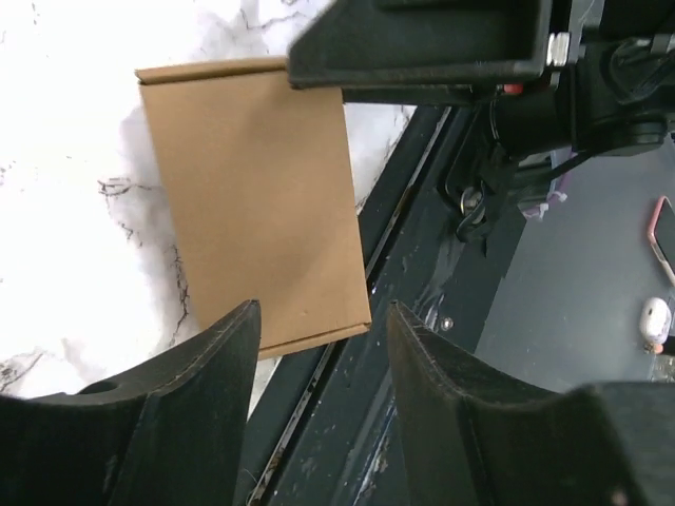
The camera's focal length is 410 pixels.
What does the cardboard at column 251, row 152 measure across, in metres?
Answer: ~0.079 m.
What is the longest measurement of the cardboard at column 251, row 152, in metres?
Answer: ~0.132 m.
